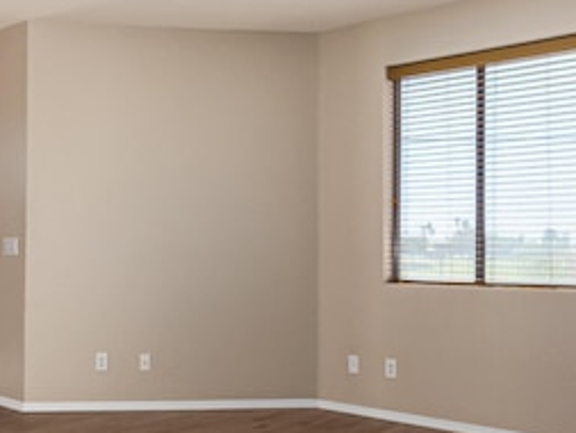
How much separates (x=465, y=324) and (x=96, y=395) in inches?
101

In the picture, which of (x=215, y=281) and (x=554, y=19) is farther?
(x=215, y=281)

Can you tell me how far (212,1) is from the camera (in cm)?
441

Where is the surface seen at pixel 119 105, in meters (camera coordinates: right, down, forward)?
(-1.21, -0.78, 4.87)

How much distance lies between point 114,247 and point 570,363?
3.03 m

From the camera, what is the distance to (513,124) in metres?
4.35

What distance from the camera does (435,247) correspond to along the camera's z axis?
4.60m

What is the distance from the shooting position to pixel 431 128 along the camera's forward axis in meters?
4.65

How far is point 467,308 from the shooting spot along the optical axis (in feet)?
14.2

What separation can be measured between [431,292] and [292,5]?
2.06 m

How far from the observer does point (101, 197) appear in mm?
4813

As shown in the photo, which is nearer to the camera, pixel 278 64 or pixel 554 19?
pixel 554 19

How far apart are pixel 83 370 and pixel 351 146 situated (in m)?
2.45

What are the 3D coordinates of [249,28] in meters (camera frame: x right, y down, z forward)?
(-0.29, -1.33, 4.96)

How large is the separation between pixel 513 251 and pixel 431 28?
5.02ft

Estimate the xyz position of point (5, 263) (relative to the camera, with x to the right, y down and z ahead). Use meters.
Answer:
(-2.04, 0.34, 4.84)

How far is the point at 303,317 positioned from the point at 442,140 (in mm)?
1567

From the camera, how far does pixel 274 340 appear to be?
16.1 ft

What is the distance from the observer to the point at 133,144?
487 centimetres

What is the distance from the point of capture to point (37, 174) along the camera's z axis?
187 inches
